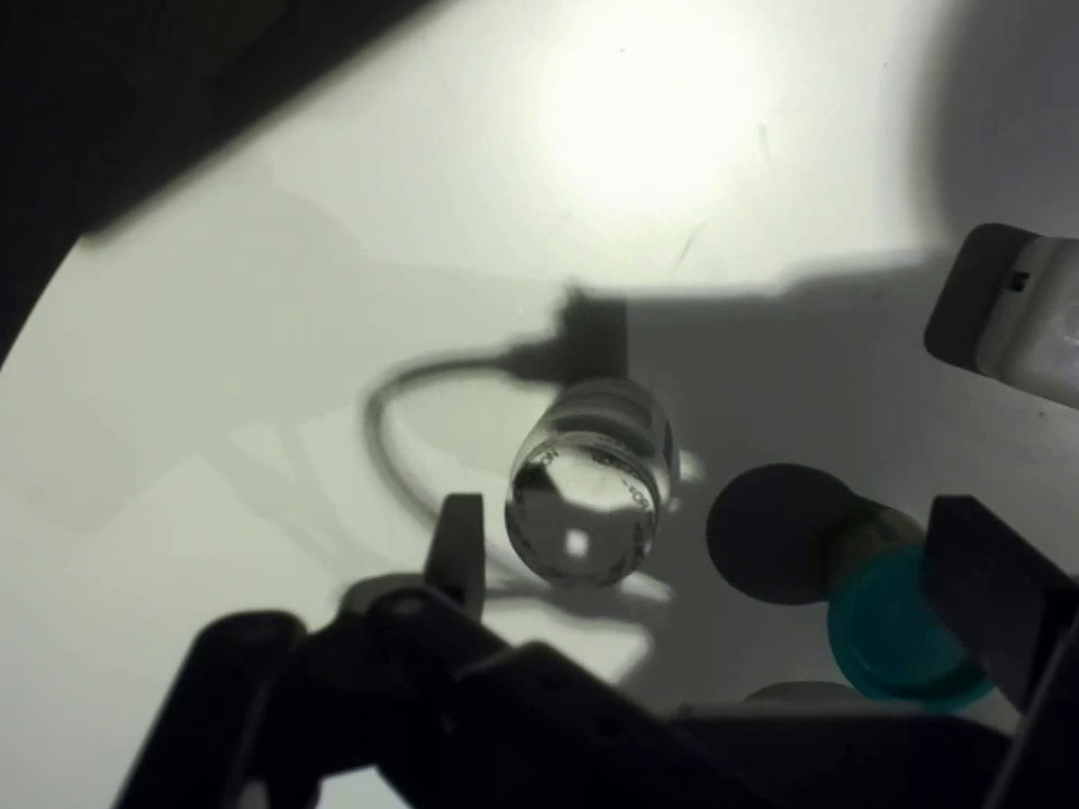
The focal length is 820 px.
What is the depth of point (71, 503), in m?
0.34
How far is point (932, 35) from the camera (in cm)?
25.3
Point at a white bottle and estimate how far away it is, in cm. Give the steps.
Position in the image: (585, 505)
Edge pixels: (517, 453), (665, 509)
Apparent size = √((665 − 517)² + (509 − 453)²) = 158 px
Real size ≈ 4.0 cm
Distance = focal length × real size / apparent size = 820 × 4.0 / 158 = 20.8 cm
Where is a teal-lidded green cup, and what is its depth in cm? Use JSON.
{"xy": [898, 630], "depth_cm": 23.6}
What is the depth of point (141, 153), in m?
0.30
